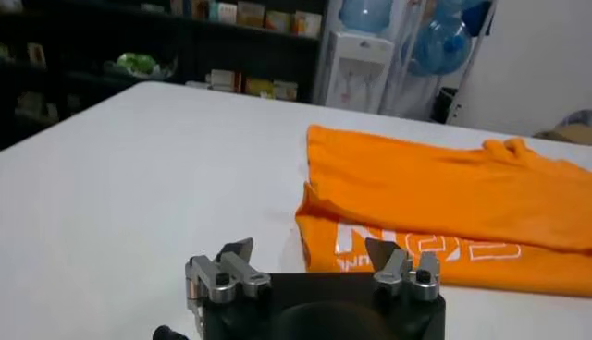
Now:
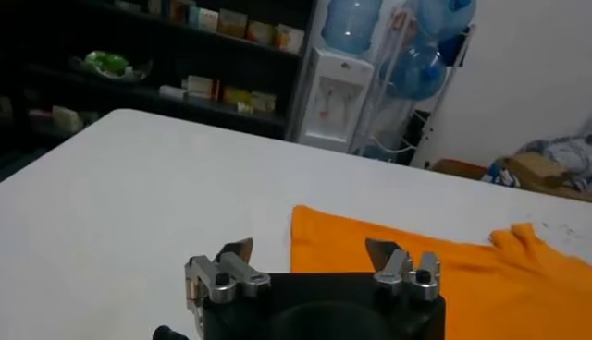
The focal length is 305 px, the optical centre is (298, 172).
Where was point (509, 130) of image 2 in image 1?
[547, 102]
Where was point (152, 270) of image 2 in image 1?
[173, 194]
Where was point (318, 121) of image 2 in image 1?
[340, 104]
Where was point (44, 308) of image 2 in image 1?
[81, 217]
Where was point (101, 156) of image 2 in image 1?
[128, 116]
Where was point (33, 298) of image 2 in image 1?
[71, 210]
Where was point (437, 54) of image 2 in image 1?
[462, 24]
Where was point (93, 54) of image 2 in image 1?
[124, 56]
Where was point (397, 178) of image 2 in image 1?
[417, 132]
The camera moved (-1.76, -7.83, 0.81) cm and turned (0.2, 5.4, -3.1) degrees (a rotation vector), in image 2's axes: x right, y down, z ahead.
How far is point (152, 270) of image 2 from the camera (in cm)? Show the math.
Same point in image 1: (173, 194)
Lens distortion: small
With the camera's turn undone = (173, 194) rotated by (-0.2, -5.4, 3.1) degrees = (137, 188)
Disparity in y = 188 − 270 = -82 px
Pixels from centre = 188 − 172 = 16 px
Depth = (focal length × move down − pixels from centre × move ahead) ÷ disparity = (305 × (-7.83) − 16 × 0.81) ÷ (-82) = (-2388.15 − 12.96) ÷ (-82) = -2401.11 ÷ (-82) = 29.3 cm
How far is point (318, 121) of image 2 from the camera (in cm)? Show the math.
Same point in image 1: (340, 104)
Lens distortion: small
With the camera's turn undone = (340, 104) rotated by (-0.2, -5.4, 3.1) degrees = (315, 107)
Disparity in y = 107 − 121 = -14 px
Pixels from centre = 107 − 172 = -65 px
Depth = (focal length × move down − pixels from centre × move ahead) ÷ disparity = (305 × (-7.83) − (-65) × 0.81) ÷ (-14) = (-2388.15 − (-52.65)) ÷ (-14) = -2335.5 ÷ (-14) = 166.8 cm
